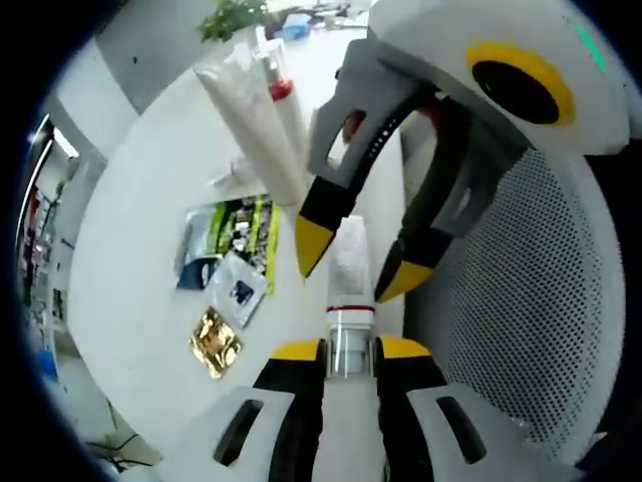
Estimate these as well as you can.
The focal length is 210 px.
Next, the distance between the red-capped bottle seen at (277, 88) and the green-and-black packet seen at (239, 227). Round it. about 16 centimeters
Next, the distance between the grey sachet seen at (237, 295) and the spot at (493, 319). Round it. about 24 centimeters
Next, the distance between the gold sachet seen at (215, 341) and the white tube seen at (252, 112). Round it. about 22 centimeters
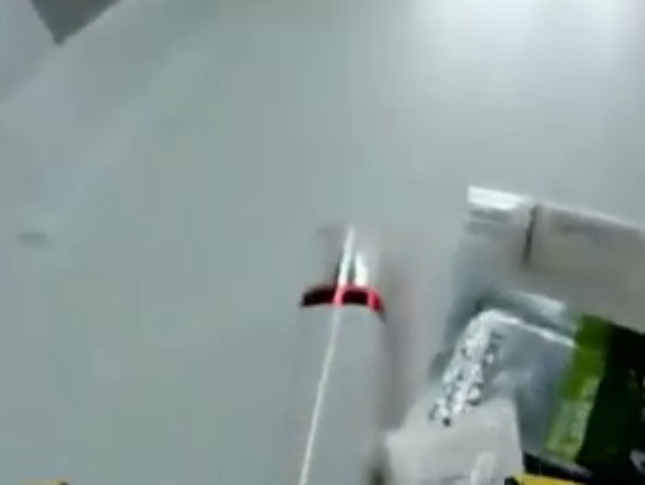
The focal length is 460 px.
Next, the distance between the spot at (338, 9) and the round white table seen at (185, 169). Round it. about 30 centimeters
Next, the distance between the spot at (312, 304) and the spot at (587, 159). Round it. about 21 centimeters
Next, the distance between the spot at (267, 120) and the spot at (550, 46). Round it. about 27 centimeters
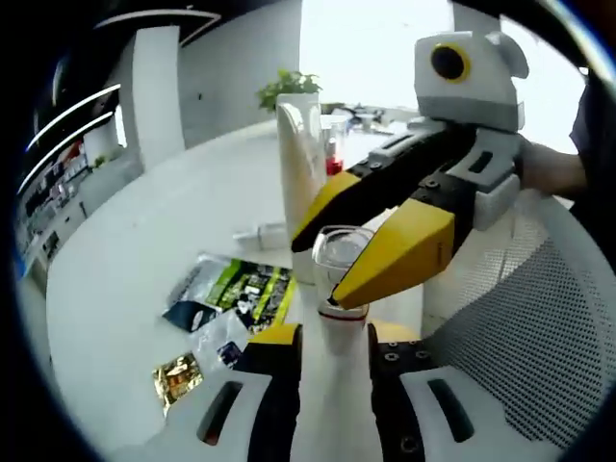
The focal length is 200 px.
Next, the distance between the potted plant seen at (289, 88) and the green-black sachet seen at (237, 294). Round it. about 98 centimeters
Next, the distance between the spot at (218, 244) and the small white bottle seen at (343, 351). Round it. about 23 centimeters
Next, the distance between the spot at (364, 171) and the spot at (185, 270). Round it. about 26 centimeters
